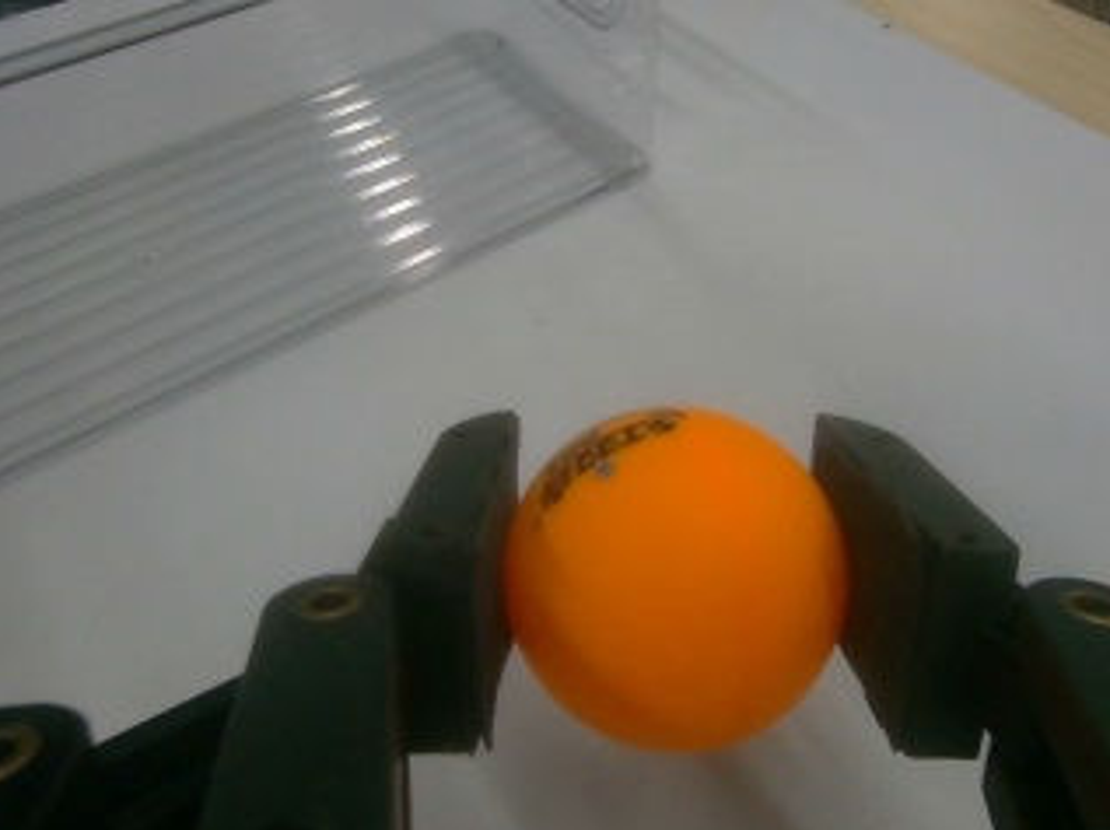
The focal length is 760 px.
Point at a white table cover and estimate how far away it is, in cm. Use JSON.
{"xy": [1076, 351], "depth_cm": 17.4}
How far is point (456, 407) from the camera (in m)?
0.166
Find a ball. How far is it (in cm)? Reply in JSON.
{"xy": [670, 579], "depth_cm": 6.9}
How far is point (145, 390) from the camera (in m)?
0.169
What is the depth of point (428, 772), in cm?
12.5
